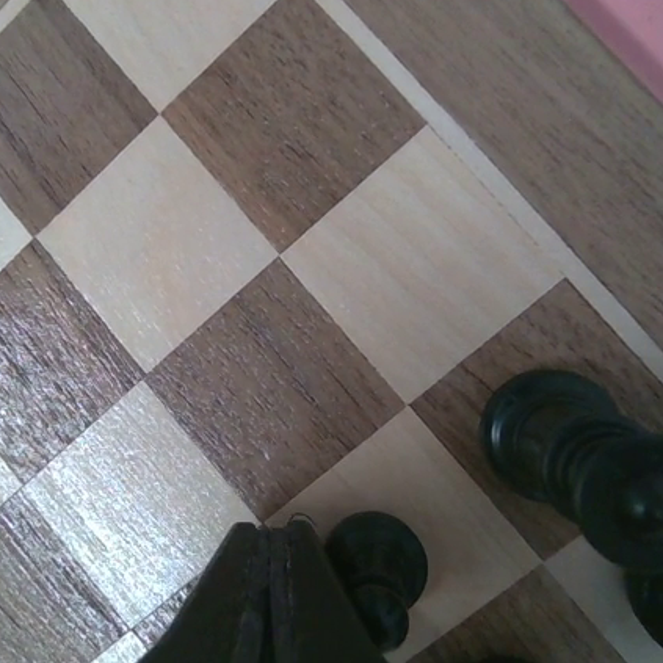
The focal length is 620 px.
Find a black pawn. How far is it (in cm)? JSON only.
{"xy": [378, 558], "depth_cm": 8.7}
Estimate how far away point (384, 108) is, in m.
0.093
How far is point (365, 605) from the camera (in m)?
0.080
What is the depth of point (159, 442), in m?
0.101
